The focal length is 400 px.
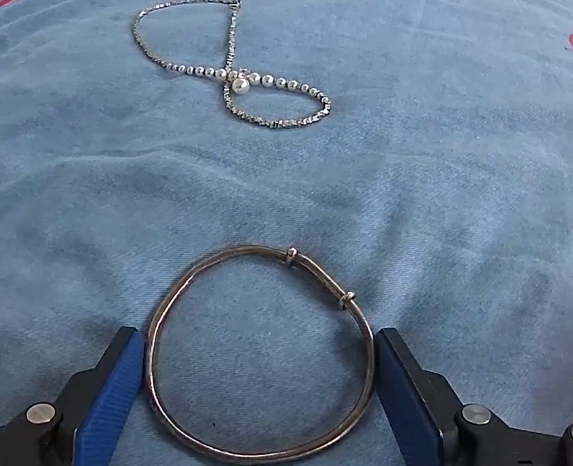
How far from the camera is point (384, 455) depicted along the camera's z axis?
0.305 feet

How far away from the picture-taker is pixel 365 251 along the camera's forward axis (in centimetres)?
12.7

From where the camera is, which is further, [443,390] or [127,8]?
[127,8]

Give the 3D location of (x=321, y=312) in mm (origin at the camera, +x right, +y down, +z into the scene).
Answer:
(11, 24, 117)

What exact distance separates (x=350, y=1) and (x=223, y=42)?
9.8cm

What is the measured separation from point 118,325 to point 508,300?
0.412ft

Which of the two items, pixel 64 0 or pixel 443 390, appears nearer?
pixel 443 390

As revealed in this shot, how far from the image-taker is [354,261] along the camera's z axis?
0.125 m

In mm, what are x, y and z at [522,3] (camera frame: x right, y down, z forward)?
(210, -197, 261)

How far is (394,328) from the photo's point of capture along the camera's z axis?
11.0 centimetres

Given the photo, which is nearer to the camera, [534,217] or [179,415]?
[179,415]

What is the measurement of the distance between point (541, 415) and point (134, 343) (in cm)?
12.4

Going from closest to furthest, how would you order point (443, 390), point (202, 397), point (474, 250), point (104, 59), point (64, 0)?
point (443, 390) < point (202, 397) < point (474, 250) < point (104, 59) < point (64, 0)

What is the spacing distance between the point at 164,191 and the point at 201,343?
5.9 centimetres

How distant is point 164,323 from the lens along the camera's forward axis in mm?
115

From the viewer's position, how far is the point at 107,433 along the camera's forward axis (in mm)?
78

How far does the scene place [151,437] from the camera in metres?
0.097

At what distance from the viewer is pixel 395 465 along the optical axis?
9.1 centimetres

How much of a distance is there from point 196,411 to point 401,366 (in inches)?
2.22

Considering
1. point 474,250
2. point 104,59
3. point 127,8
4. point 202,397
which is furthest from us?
point 127,8

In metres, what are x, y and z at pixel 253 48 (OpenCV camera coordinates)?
(-0.016, -0.096, 0.193)

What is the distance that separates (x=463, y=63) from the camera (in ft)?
0.629

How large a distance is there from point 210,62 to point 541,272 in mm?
176
